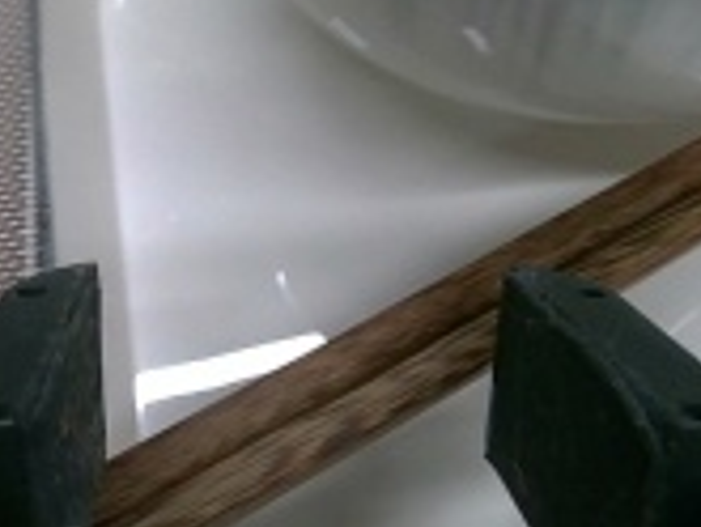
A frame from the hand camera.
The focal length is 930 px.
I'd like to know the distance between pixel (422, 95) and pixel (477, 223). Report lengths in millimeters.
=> 26 mm
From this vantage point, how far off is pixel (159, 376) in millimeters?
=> 132 mm
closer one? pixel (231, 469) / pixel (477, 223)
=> Pixel (231, 469)
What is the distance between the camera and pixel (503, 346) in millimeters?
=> 97 mm
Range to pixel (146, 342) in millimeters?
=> 134 mm
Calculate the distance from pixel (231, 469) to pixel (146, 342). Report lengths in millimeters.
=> 47 mm
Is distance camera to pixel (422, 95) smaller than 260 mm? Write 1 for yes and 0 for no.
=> 1
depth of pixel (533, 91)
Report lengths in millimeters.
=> 112 mm
